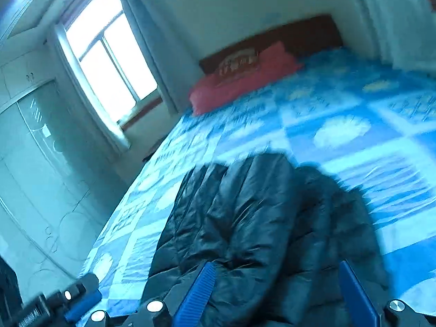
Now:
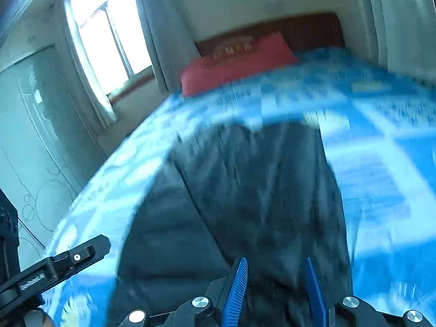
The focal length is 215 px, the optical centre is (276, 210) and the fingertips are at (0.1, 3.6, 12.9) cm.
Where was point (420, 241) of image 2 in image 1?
out of view
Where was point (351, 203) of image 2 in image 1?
[385, 201]
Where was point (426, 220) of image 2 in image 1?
out of view
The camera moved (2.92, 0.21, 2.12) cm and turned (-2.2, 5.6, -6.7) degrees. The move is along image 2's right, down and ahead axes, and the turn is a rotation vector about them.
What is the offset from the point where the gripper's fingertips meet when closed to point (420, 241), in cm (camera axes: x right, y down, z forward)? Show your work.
In image 1: out of view, so can't triangulate
Depth ~ 20.3 cm
Right of the camera ~ 16.4 cm
Down from the camera ~ 3.6 cm
Offset = (right, down, depth) - fingertips = (16.4, 3.6, 20.3) - (0.1, 3.6, 12.9) = (16.3, 0.0, 7.4) cm
Is that point where the fingertips would close? no
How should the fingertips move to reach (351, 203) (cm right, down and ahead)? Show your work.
In image 1: (385, 201)
Lens distortion: too large to triangulate
Depth ~ 26.4 cm
Right of the camera ~ 9.6 cm
Down from the camera ~ -0.8 cm
Offset = (right, down, depth) - fingertips = (9.6, -0.8, 26.4) - (0.1, 3.6, 12.9) = (9.5, -4.4, 13.5) cm
Is that point where the fingertips would close? no
